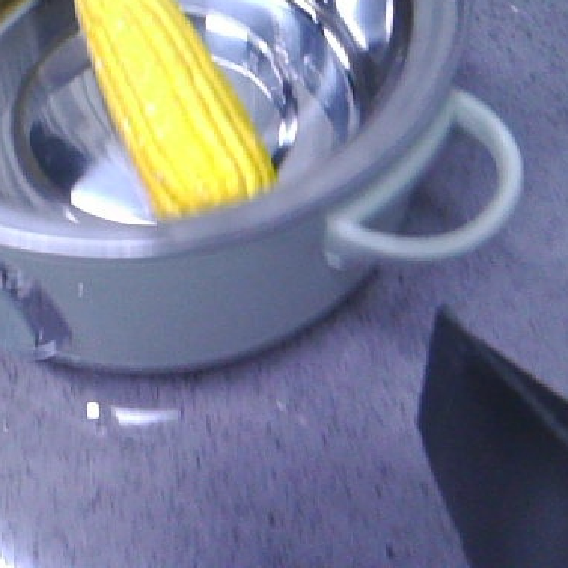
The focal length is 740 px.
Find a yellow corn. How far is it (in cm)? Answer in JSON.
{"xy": [198, 152], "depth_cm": 27.4}
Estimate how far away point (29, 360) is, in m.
0.34
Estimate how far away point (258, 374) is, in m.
0.33
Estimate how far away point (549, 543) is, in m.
0.08
